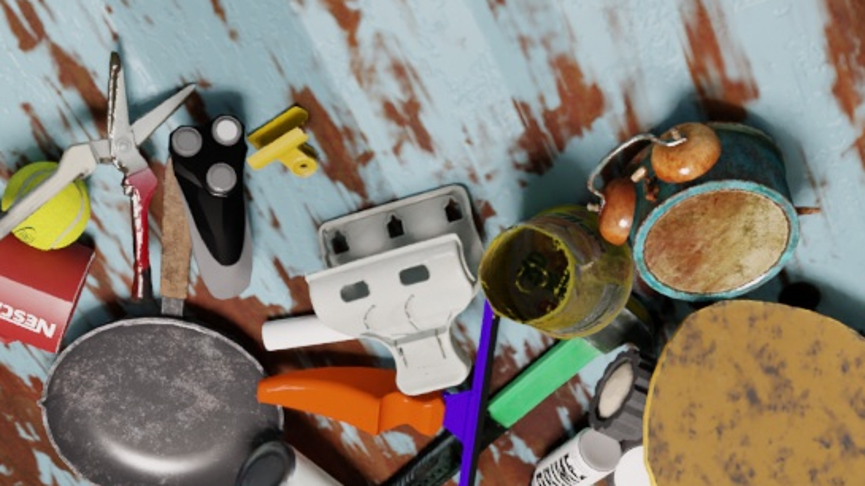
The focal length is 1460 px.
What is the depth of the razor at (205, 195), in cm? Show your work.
Edges: (213, 118), (223, 298)
True size across the view ≈ 13.3 cm
Size in pixels = √((223 - 213)² + (298 - 118)²) = 180 px
Depth = focal length · true size / size in pixels = 1460 · 13.3 / 180 = 107.9 cm
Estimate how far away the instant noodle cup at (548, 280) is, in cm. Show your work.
Edges: (478, 271), (635, 271)
True size across the view ≈ 11.1 cm
Size in pixels = 635 - 478 = 157 px
Depth = focal length · true size / size in pixels = 1460 · 11.1 / 157 = 103.2 cm
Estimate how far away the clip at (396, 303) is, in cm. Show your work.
Edges: (414, 194), (413, 394)
True size across the view ≈ 14.9 cm
Size in pixels = √((414 - 413)² + (394 - 194)²) = 200 px
Depth = focal length · true size / size in pixels = 1460 · 14.9 / 200 = 108.8 cm
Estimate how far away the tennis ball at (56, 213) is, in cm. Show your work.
Edges: (2, 206), (90, 206)
True size across the view ≈ 6.7 cm
Size in pixels = 90 - 2 = 88 px
Depth = focal length · true size / size in pixels = 1460 · 6.7 / 88 = 111.2 cm
